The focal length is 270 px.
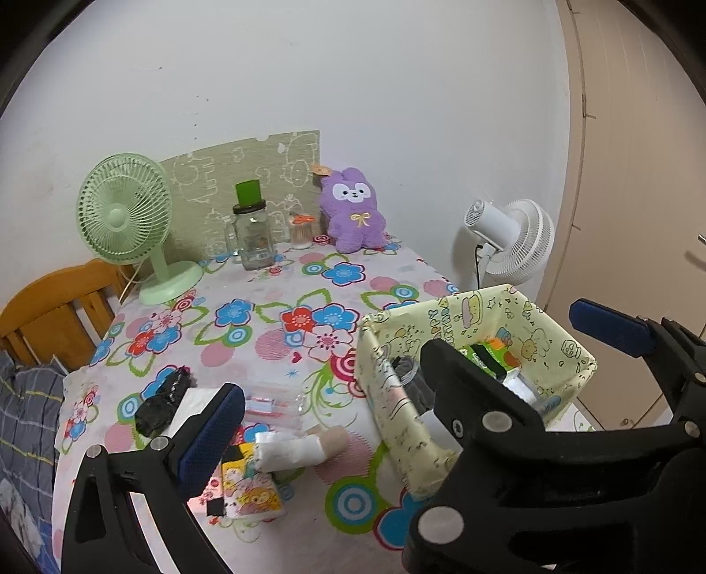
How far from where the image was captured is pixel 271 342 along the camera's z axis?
366mm

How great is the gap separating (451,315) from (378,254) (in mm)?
335

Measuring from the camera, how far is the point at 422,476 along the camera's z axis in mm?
150

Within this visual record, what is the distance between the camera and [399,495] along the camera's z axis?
196mm

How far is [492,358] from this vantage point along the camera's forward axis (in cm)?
28.2

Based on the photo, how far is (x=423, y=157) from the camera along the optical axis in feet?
2.199

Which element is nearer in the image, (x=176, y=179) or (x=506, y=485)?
(x=506, y=485)

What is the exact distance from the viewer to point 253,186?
0.470m

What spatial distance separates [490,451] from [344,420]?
9.49 inches

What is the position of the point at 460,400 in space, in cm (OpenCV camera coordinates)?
(2.8, 2.5, 6.6)

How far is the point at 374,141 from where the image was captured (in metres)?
0.609

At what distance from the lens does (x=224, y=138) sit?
0.486 meters

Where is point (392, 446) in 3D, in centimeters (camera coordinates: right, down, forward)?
(3.0, 11.3, 20.1)

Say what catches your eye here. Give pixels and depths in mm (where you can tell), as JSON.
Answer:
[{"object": "clear plastic wrapper", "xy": [274, 404]}, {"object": "white cloth", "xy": [190, 405], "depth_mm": 238}, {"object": "small cartoon-print pack", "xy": [249, 492], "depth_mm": 177}]

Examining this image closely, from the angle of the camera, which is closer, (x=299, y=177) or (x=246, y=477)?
(x=246, y=477)

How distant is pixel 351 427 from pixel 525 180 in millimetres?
1056

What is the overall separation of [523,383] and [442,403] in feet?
0.899

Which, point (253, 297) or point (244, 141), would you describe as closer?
point (253, 297)
